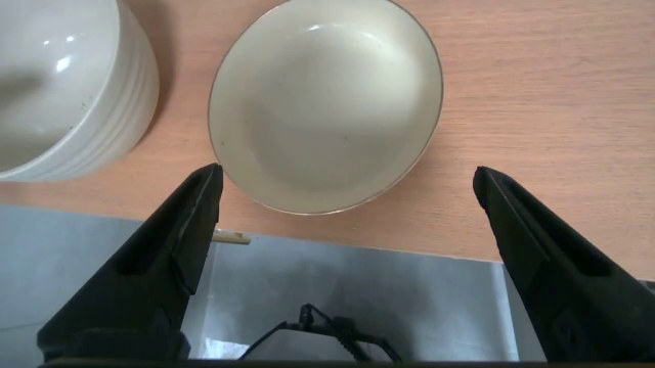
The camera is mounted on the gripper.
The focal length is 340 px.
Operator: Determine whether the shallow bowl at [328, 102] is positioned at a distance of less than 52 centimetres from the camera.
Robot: Yes.
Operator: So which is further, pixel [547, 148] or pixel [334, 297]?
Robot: pixel [334, 297]
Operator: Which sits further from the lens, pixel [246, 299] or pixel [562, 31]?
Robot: pixel [246, 299]
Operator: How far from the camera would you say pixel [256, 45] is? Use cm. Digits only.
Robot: 26.2
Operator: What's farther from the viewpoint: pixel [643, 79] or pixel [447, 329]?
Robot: pixel [447, 329]
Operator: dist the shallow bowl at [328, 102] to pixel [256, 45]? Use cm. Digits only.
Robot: 7.2
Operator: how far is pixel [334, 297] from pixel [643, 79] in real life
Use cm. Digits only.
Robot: 89.3
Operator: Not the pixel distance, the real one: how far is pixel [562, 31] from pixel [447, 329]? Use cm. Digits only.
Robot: 85.7
